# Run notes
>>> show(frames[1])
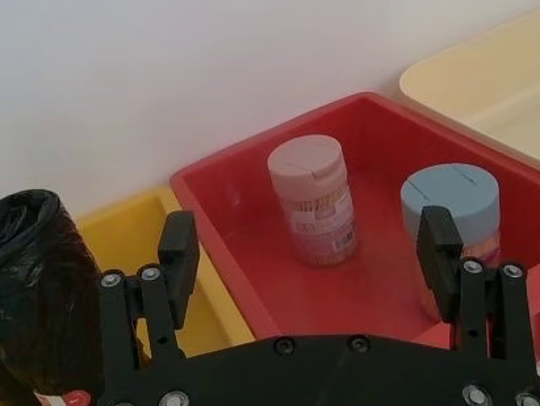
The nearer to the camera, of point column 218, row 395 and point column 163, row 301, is point column 218, row 395.
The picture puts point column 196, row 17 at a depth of 0.36 m.
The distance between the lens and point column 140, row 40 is 0.35 m.
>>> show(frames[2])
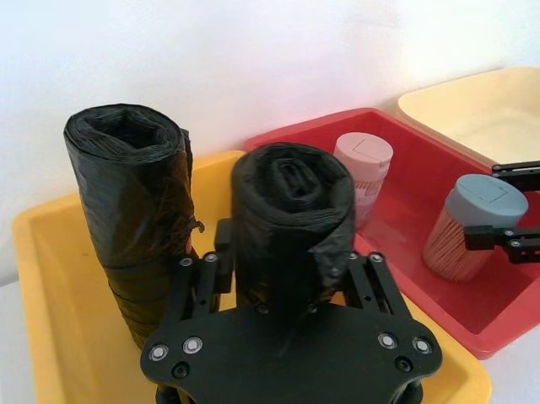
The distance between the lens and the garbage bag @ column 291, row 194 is 0.12 m.
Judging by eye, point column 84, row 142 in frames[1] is 0.36 m from the camera.
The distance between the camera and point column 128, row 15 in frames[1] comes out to 0.34 m.
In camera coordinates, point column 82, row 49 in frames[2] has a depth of 0.20 m.
